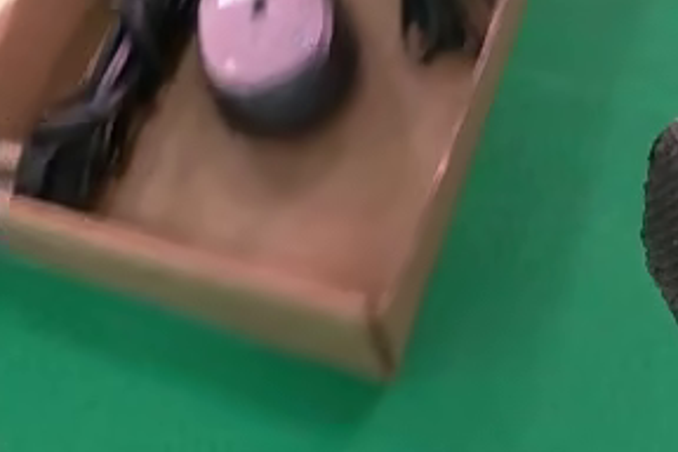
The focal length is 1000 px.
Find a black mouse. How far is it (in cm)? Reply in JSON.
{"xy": [278, 43], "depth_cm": 36.2}
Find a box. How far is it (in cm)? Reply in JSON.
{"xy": [236, 208], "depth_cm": 37.4}
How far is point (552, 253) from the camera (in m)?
0.333
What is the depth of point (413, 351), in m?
0.327
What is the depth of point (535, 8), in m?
0.377
